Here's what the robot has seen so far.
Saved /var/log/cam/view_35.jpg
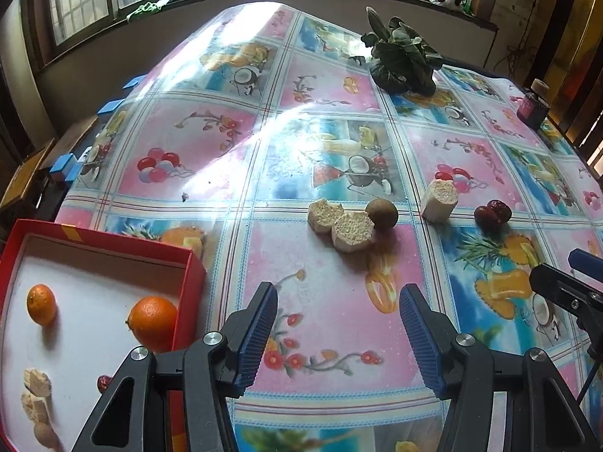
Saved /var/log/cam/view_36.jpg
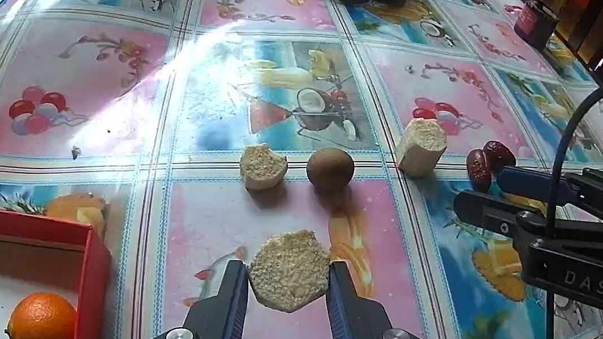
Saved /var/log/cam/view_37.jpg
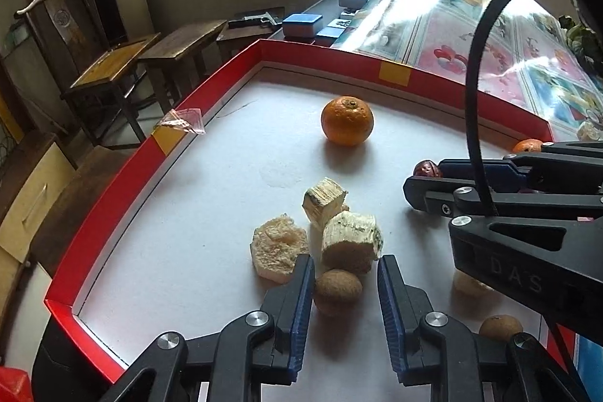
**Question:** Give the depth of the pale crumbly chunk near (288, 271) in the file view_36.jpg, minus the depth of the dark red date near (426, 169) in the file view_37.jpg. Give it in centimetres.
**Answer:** -5.0 centimeters.

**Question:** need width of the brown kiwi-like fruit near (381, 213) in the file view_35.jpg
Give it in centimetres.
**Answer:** About 2.1 centimeters.

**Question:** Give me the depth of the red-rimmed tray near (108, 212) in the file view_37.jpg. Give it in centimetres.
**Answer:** About 13.2 centimeters.

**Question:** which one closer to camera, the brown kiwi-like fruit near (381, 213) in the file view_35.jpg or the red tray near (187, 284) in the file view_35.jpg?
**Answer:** The red tray.

